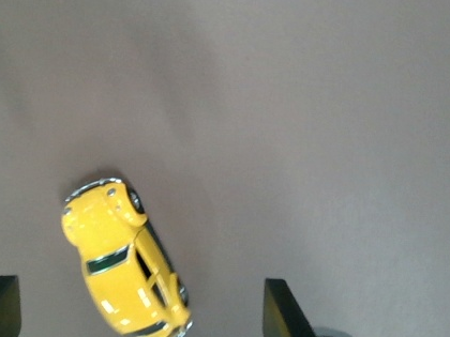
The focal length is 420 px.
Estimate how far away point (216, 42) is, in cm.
22.6
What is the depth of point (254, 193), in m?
0.243
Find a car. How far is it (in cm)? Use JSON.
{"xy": [138, 292], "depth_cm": 23.0}
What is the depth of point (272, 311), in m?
0.132
